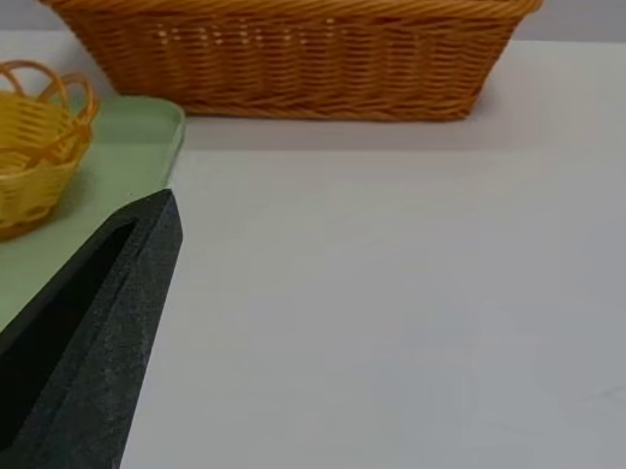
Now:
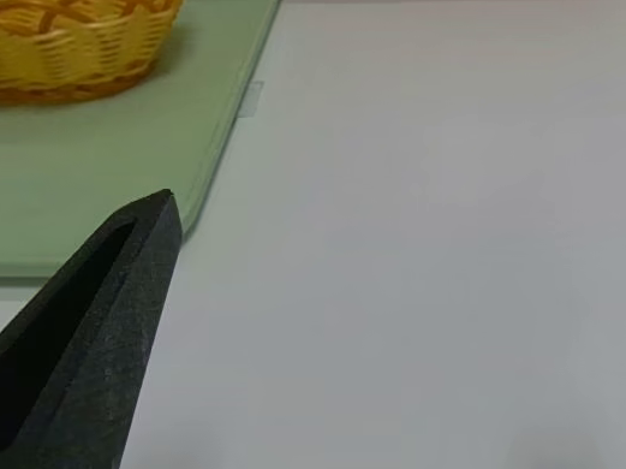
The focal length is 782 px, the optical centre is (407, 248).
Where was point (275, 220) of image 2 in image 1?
[172, 363]
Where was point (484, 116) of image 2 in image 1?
[371, 260]
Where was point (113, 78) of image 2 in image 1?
[13, 224]
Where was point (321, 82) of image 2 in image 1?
[218, 227]
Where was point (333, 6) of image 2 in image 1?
[230, 154]
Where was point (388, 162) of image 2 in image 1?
[281, 305]
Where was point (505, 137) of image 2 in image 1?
[389, 281]
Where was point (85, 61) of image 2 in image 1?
out of view
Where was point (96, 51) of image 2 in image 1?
out of view
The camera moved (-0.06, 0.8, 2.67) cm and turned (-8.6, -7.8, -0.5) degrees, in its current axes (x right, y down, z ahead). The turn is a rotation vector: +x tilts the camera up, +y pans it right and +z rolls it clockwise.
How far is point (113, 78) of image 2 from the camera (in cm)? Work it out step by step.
In image 1: (13, 224)
Lens distortion: small
With the camera's turn undone = (13, 224) rotated by (8.6, 7.8, 0.5) degrees = (135, 107)
Disparity in y = 107 - 78 = 29 px
Pixels from centre = 107 - 248 = -141 px
Depth = (focal length * move down - pixels from centre * move ahead) / disparity = (782 * 0.8 - (-141) * 2.67) / 29 = (625.6 - (-376.47)) / 29 = 1002.07 / 29 = 34.6 cm
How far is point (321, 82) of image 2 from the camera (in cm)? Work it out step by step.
In image 1: (218, 227)
Lens distortion: small
With the camera's turn undone = (218, 227) rotated by (8.6, 7.8, 0.5) degrees = (327, 109)
Disparity in y = 109 - 82 = 27 px
Pixels from centre = 109 - 248 = -139 px
Depth = (focal length * move down - pixels from centre * move ahead) / disparity = (782 * 0.8 - (-139) * 2.67) / 27 = (625.6 - (-371.13)) / 27 = 996.73 / 27 = 36.9 cm
